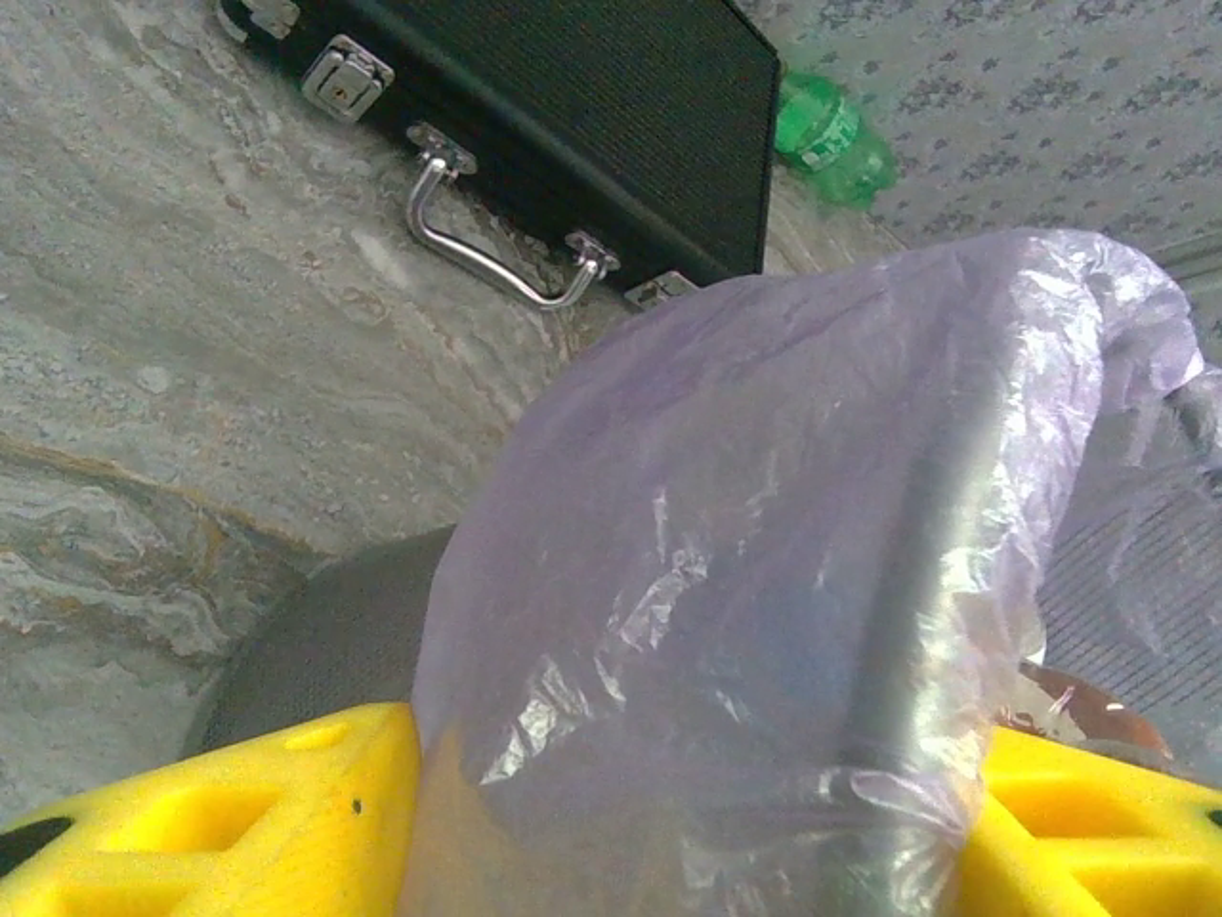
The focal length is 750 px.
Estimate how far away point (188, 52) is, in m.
0.303
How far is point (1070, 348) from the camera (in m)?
0.083
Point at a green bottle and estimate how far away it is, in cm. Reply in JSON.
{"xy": [825, 138], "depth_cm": 56.7}
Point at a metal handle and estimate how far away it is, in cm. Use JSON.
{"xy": [443, 157], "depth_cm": 34.5}
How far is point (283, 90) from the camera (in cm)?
32.9
